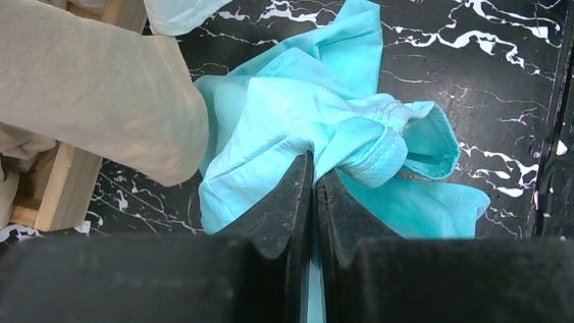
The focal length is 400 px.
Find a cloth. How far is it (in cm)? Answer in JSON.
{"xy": [103, 89], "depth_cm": 19.2}
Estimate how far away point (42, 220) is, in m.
0.37
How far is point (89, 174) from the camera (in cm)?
41.0
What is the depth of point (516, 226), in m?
0.41
